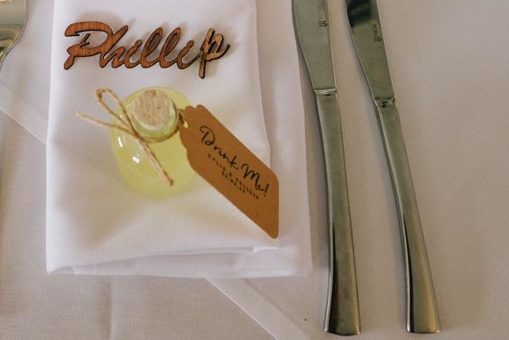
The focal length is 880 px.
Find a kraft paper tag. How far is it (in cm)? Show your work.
Pixel: (229, 167)
Edges: (182, 111), (276, 236)
Apparent size = √((276 − 182)² + (236 − 111)²) = 156 px
Physical size ≈ 7.5 cm
Distance from the camera = focal length × physical size / apparent size = 880 × 7.5 / 156 = 42.3 cm
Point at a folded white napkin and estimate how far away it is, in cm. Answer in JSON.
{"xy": [225, 90], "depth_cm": 48.0}
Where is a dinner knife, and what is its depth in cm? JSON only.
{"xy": [331, 132], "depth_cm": 48.9}
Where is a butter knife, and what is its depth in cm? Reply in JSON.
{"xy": [390, 140], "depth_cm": 49.1}
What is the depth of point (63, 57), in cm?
49.2
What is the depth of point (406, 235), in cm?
46.5
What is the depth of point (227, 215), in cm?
44.7
